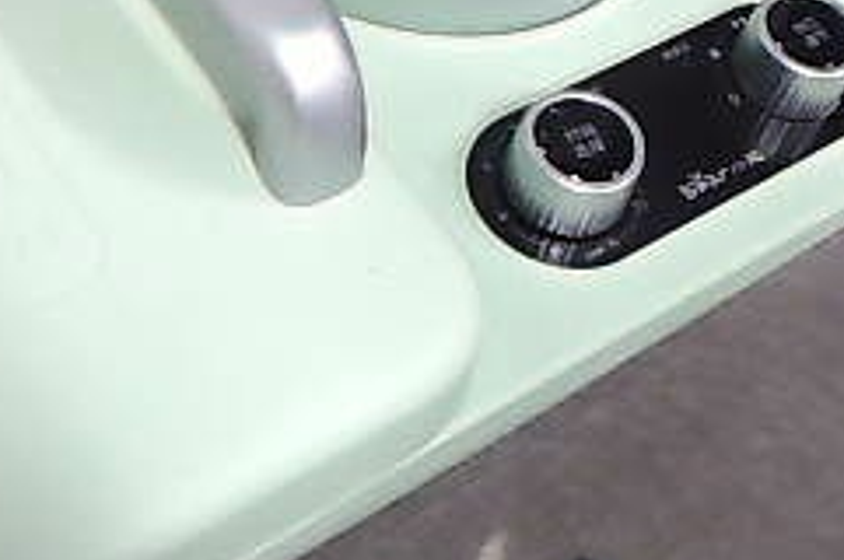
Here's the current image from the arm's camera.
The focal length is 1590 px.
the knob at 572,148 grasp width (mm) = 34
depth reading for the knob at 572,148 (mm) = 394
